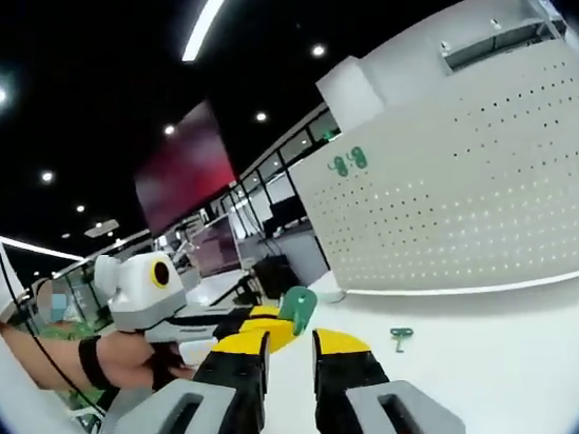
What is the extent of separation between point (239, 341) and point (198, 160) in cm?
76.7

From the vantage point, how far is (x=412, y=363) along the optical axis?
9.29 inches

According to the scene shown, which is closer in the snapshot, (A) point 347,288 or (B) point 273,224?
(A) point 347,288

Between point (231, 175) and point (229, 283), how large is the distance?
15.62 inches

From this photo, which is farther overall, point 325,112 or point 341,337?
point 325,112

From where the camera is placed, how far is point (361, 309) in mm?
464

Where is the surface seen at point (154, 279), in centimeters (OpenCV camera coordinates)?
(-12.0, 5.4, 16.5)

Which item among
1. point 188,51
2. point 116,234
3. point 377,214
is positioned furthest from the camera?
point 116,234

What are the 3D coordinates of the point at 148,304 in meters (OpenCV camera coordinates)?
(-0.118, 0.072, 0.148)

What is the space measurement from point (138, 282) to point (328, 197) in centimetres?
43.8

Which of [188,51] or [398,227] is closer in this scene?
[398,227]

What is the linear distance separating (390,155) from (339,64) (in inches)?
112.56

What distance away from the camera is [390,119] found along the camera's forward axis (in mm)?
335

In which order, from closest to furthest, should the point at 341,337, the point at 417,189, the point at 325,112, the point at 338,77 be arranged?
the point at 341,337 < the point at 417,189 < the point at 338,77 < the point at 325,112

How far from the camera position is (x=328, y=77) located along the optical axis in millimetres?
2609

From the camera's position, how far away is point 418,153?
1.054 ft

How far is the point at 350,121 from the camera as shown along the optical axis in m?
2.640

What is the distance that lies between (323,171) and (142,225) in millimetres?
6226

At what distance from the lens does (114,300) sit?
146mm

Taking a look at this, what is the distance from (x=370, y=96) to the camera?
2.298 metres

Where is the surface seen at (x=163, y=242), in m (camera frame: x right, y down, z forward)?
(-3.436, 0.677, 5.388)

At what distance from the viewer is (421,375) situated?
0.206m

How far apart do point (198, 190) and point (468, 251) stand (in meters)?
0.809
